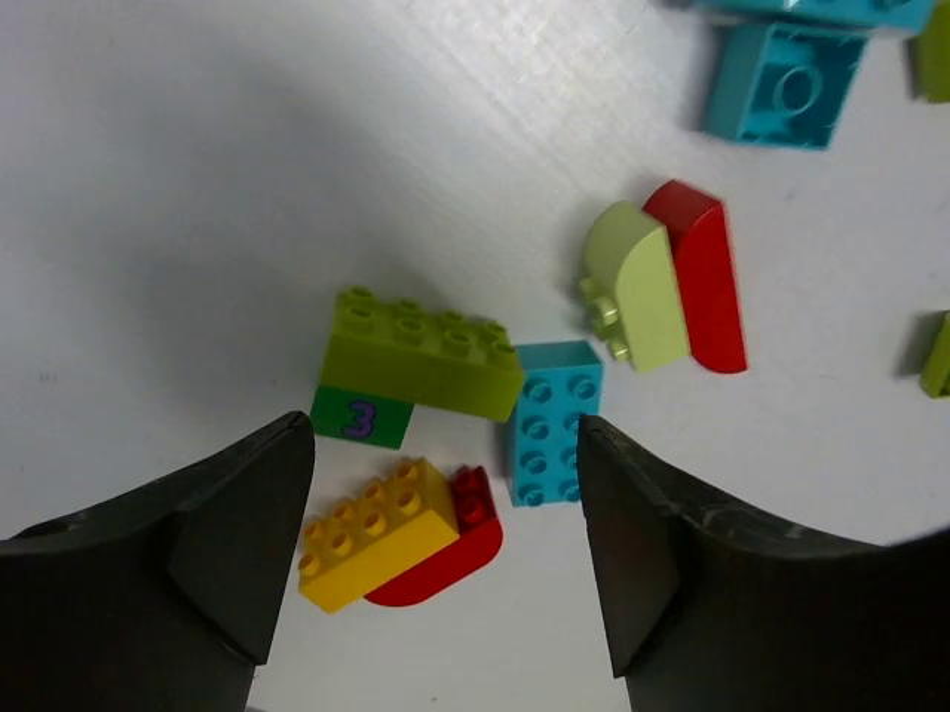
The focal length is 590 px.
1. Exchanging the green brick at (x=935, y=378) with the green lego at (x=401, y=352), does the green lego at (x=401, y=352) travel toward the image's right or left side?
right
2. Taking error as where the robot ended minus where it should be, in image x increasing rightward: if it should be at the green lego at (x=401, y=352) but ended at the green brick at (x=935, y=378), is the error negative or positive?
positive
